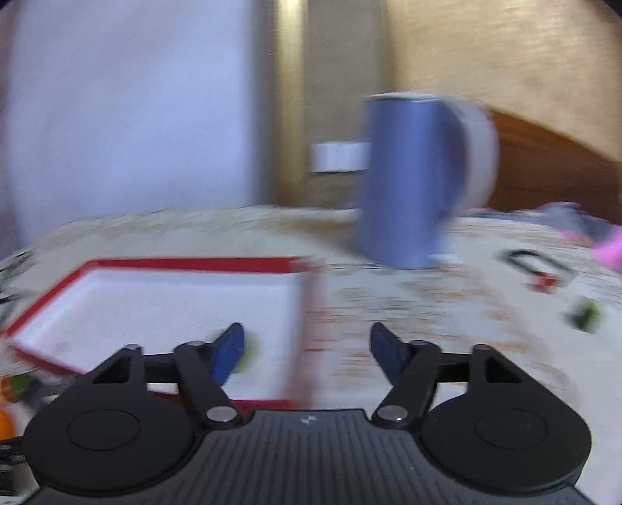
How far is the spot at pixel <210, 290> from me, looking through this camera? Use centimeters. Roughly is fine. Tell me briefly.
31 cm or so.
Is the spot at pixel <303, 329> in front of the spot at pixel <213, 278>, as seen from the camera?
Yes
How much distance separates the camera from the spot at pixel <383, 151>? Use centimeters. Roughly is fine. Tell me briefly.
Approximately 34 cm.
Let me check the distance from the spot at pixel <177, 253> to the spot at pixel <210, 290>. Use centimeters. Roughly is fine. Tell me briefly.
Looks like 15 cm.
